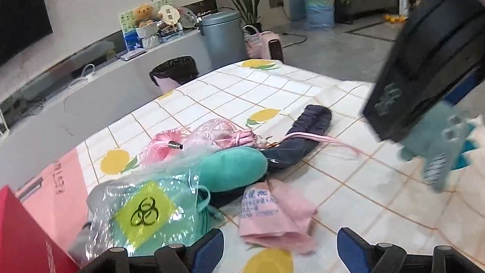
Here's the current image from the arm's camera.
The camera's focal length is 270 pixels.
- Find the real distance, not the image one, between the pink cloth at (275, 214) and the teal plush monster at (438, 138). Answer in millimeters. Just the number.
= 130
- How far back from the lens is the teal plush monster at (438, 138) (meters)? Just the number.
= 0.159
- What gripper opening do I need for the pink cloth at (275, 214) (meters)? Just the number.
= 0.056
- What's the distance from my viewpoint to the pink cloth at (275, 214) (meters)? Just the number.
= 0.202
